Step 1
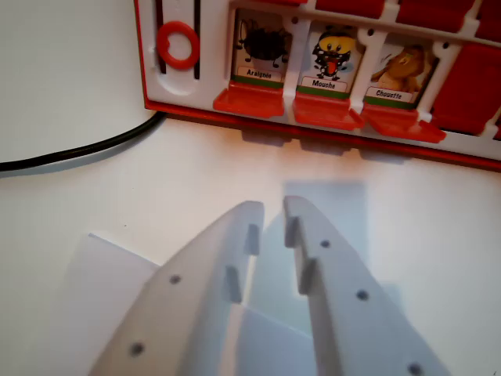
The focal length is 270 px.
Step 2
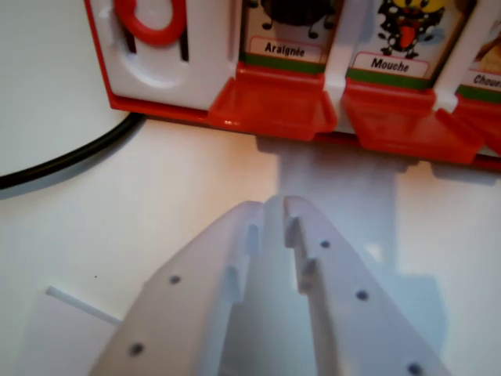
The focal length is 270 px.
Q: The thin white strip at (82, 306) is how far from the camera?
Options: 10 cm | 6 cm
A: 10 cm
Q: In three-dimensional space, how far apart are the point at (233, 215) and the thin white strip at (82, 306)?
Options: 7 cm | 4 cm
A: 7 cm
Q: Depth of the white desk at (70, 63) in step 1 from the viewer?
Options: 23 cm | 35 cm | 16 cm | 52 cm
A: 16 cm
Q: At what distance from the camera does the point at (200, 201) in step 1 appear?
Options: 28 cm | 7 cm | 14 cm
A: 14 cm
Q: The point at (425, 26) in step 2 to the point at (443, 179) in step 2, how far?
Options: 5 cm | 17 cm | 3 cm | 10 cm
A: 5 cm
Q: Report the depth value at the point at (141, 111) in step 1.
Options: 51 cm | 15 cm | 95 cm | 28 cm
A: 15 cm
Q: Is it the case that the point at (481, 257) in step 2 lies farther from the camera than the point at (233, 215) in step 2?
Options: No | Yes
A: Yes
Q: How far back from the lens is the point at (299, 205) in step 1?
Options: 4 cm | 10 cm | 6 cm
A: 10 cm
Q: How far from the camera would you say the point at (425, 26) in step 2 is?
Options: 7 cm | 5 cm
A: 7 cm
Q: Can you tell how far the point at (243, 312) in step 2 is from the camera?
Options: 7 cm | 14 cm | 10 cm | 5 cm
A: 10 cm
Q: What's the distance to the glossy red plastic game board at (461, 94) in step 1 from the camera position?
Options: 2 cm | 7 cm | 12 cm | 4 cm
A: 12 cm
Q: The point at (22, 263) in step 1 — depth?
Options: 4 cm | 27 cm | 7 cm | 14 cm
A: 14 cm
